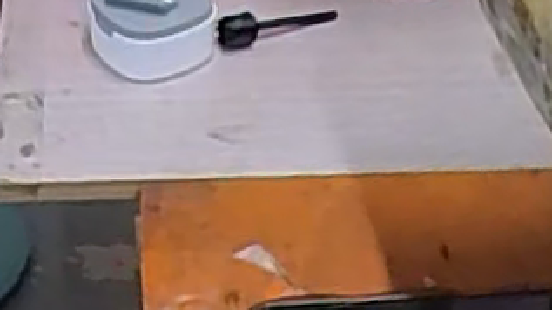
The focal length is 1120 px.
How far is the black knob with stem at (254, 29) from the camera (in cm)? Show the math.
Endpoints: (216, 36), (336, 11)
Actual size ~ 6.0 cm
Size in the image = sqrt((336 - 216)**2 + (36 - 11)**2) = 123 px
Distance = focal length * actual size / size in the image = 1120 * 6.0 / 123 = 54.6 cm
